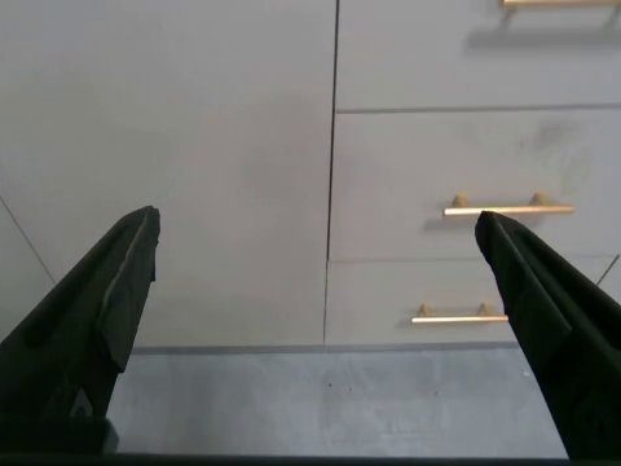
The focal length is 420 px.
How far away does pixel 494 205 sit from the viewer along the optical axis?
0.493 meters

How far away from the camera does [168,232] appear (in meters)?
0.504

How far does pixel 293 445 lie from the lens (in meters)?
0.693

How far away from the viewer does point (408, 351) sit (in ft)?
2.551

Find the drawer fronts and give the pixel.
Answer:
(498, 194)
